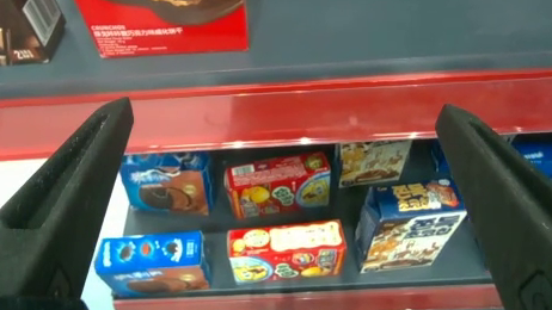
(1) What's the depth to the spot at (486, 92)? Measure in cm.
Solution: 23 cm
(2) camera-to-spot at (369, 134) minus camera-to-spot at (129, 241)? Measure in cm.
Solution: -25 cm
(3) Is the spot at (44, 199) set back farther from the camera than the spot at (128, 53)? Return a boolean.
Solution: False
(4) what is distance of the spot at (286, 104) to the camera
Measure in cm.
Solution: 23 cm
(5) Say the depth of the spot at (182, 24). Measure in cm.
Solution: 22 cm
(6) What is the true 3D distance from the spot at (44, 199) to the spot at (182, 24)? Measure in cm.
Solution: 16 cm
